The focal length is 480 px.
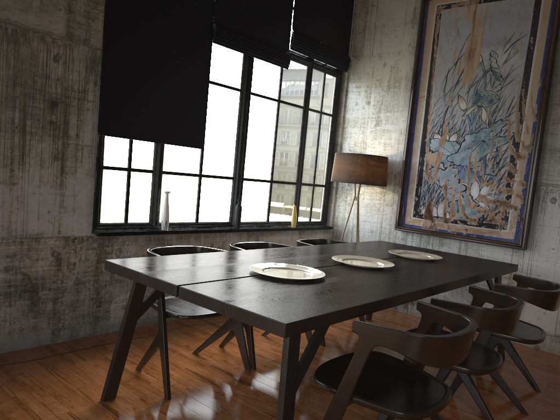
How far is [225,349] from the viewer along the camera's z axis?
15.0 ft

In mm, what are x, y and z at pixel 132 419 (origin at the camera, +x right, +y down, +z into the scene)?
(-962, 1267, 3165)

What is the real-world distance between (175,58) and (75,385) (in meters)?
3.19

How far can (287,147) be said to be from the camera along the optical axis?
6.48m

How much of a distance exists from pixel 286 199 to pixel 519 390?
3.59m

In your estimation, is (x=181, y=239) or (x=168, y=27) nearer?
(x=168, y=27)

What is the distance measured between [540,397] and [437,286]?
1666 mm

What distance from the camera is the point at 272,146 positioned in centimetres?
626

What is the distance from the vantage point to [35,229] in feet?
13.4

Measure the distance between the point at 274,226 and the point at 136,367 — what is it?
2.96 metres

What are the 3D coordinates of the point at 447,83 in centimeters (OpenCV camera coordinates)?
(211, -178, 611)

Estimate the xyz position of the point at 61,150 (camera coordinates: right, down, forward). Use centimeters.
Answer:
(-187, -64, 415)

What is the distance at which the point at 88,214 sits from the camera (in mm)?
4410

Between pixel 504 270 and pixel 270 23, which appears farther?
pixel 270 23

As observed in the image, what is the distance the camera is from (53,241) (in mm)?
4199

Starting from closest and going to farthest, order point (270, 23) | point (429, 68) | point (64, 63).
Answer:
point (64, 63)
point (270, 23)
point (429, 68)

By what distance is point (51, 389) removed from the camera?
3.48 metres

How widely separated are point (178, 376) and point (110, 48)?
2.94 m

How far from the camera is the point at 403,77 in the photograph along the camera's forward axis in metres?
6.56

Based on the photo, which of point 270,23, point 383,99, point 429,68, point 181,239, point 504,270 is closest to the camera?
point 504,270

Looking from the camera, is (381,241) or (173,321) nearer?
(173,321)

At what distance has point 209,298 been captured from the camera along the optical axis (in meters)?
2.56

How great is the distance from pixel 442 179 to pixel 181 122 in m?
3.32
